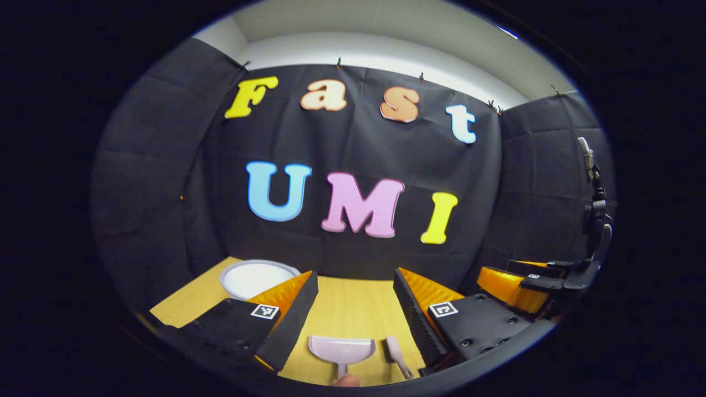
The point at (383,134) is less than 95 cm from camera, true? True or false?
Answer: True.
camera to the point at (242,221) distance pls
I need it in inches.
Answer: About 23.5 in.
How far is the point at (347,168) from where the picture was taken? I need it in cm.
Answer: About 58.1 cm.
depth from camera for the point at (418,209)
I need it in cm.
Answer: About 60.5 cm.
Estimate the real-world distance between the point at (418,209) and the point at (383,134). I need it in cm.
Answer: About 32.9 cm.
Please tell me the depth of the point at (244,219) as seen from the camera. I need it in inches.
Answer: About 23.5 in.
